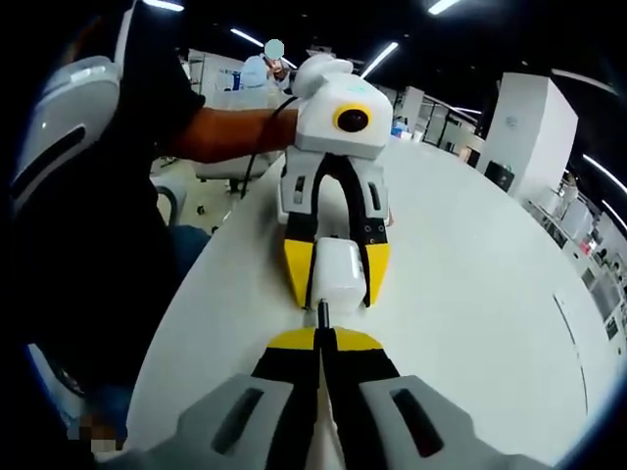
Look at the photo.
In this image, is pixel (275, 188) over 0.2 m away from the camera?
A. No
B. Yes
B
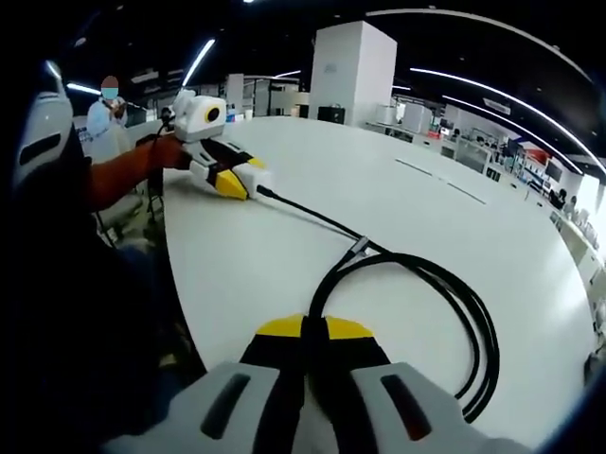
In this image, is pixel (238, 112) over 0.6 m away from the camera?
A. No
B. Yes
B
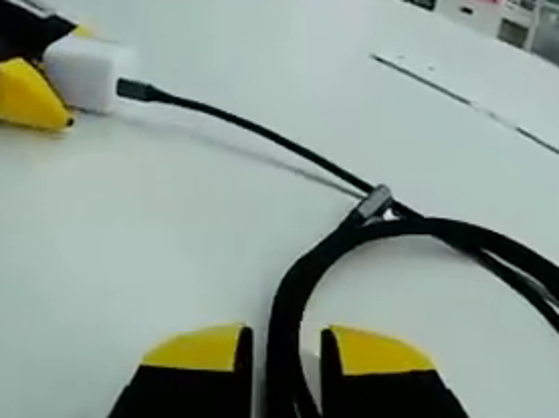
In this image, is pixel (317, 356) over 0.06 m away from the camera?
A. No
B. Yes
B
